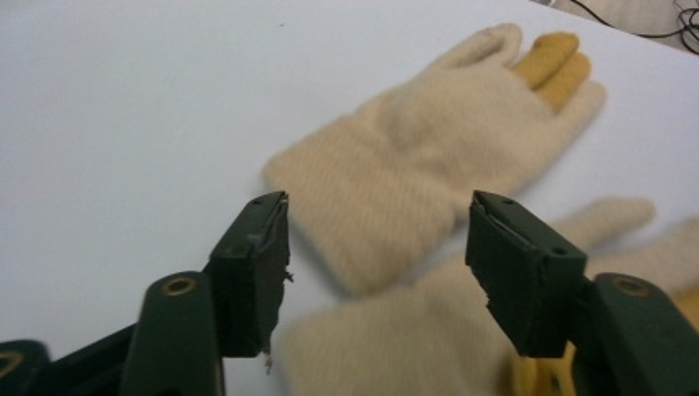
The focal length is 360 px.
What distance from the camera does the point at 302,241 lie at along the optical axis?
0.497 feet

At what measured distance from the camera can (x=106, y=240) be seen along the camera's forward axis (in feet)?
0.511

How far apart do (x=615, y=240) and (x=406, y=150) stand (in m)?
0.103

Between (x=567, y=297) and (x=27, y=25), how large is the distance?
0.322m

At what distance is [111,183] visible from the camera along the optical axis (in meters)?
0.171

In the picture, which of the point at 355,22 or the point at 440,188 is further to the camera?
the point at 355,22

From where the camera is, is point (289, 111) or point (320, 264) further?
point (289, 111)

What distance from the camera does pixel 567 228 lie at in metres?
0.158

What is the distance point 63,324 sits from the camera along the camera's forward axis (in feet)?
0.444

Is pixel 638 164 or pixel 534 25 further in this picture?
pixel 534 25

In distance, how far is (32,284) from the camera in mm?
144

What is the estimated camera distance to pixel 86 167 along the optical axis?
0.577ft

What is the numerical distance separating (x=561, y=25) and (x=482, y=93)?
0.126 meters

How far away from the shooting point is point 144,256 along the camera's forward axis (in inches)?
5.99

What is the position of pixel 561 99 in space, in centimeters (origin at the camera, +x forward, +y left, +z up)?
(19.7, -11.7, 5.4)

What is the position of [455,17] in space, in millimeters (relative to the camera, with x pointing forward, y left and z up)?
(255, -76, 129)

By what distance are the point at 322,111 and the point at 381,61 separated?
0.187 feet

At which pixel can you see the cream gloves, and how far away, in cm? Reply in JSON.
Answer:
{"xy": [412, 183], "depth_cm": 16.1}
